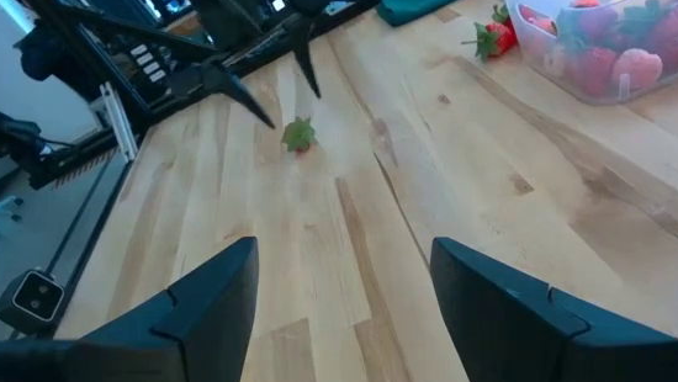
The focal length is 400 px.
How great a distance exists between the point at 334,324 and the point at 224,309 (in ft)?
0.655

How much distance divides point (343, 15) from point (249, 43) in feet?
1.192

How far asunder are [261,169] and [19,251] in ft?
10.399

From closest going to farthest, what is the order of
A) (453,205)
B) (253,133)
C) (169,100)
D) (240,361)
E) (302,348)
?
(240,361), (302,348), (453,205), (253,133), (169,100)

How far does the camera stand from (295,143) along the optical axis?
43.9cm

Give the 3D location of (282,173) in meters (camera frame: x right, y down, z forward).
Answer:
(-0.060, -0.019, 0.423)

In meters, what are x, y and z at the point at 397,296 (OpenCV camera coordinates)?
(0.037, 0.067, 0.258)

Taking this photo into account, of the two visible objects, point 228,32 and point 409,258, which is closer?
point 409,258

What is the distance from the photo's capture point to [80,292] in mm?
422

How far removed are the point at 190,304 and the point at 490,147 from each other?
299 millimetres

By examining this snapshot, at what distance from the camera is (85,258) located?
47.8 centimetres

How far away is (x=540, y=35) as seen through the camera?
12.65 inches

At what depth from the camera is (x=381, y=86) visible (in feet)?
1.541

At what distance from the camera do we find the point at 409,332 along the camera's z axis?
23.7cm

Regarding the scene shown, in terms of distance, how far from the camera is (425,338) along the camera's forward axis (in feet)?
0.756

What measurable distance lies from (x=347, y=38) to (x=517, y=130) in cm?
38.9

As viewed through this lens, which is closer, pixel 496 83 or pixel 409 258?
pixel 409 258

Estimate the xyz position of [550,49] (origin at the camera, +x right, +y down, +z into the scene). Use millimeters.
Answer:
(166, -111, 321)

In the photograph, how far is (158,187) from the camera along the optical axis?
1.751 feet

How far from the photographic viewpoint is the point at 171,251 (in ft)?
1.326

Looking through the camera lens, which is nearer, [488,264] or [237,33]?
[488,264]

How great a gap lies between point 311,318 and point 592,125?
243 millimetres

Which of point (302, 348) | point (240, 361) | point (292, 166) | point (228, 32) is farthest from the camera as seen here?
point (292, 166)
